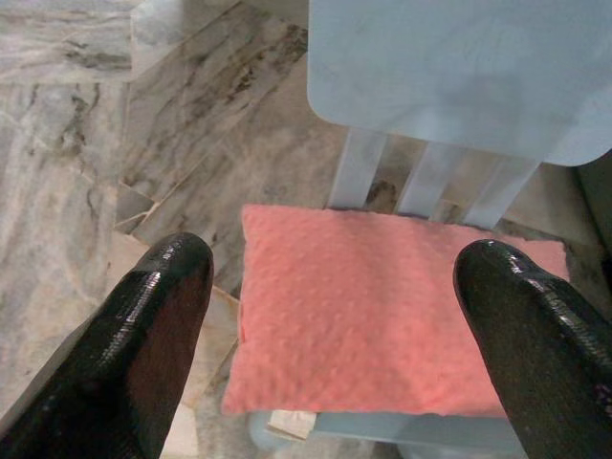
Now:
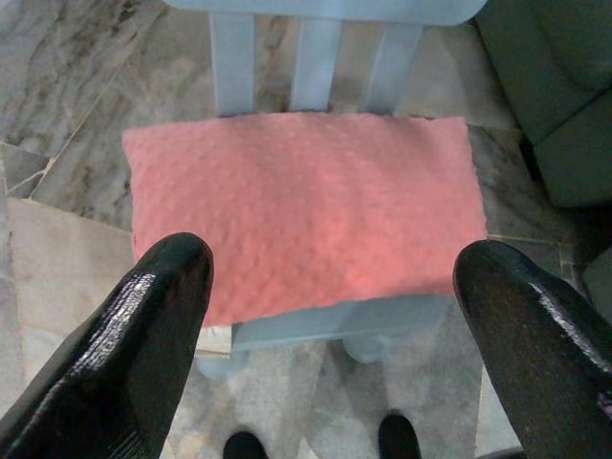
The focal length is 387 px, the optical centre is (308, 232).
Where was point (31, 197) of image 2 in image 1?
[132, 234]
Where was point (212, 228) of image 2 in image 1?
[318, 317]
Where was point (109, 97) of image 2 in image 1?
[215, 155]
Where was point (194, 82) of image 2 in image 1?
[291, 153]
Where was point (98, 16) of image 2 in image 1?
[218, 85]
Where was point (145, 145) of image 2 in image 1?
[265, 225]
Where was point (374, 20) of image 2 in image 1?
[496, 153]
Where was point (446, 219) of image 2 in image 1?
hidden
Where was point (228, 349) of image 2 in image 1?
[304, 435]
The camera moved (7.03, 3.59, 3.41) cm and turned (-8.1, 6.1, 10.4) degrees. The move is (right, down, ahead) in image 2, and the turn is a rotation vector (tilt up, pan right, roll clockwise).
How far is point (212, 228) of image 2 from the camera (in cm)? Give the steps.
Match in image 1: (318, 317)
Lens distortion: small
With the camera's turn undone = (318, 317) rotated by (8.1, -6.1, -10.4) degrees = (287, 262)
Parallax in x = 287 - 212 = 75 px
Pixels from centre = 287 - 308 = -21 px
Depth = (focal length · move right - pixels from centre · move ahead) / parallax = (387 · 7.03 - (-21) · 3.41) / 75 = (2720.61 - (-71.61)) / 75 = 2792.22 / 75 = 37.2 cm
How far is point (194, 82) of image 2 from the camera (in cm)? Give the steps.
Match in image 1: (291, 153)
Lens distortion: small
With the camera's turn undone = (291, 153) rotated by (8.1, -6.1, -10.4) degrees = (228, 101)
Parallax in x = 228 - 194 = 34 px
Pixels from centre = 228 - 308 = -80 px
Depth = (focal length · move right - pixels from centre · move ahead) / parallax = (387 · 7.03 - (-80) · 3.41) / 34 = (2720.61 - (-272.8)) / 34 = 2993.41 / 34 = 88.0 cm
